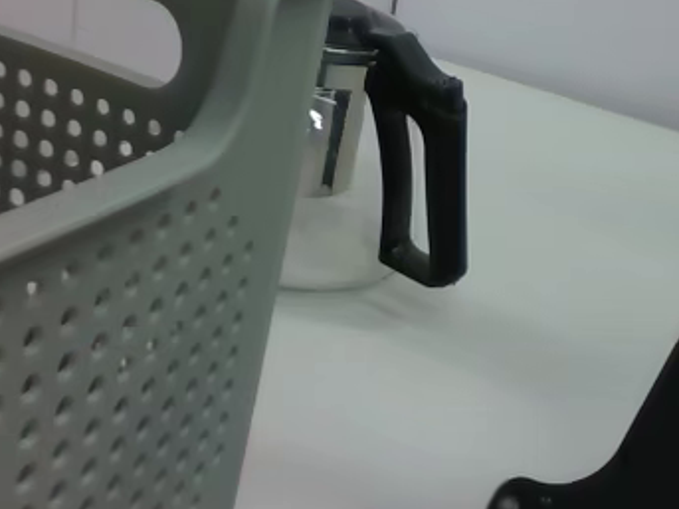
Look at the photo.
Input: Given the surface at column 42, row 171 and the surface at column 650, row 216, return the one farther from the camera. Answer in JSON.
Output: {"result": "surface at column 650, row 216"}
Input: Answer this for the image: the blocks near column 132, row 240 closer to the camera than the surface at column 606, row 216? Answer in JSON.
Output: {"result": null}
Input: Can you measure the surface at column 400, row 408 to the surface at column 616, row 387, in cm? Answer in JSON.
Output: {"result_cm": 10.3}
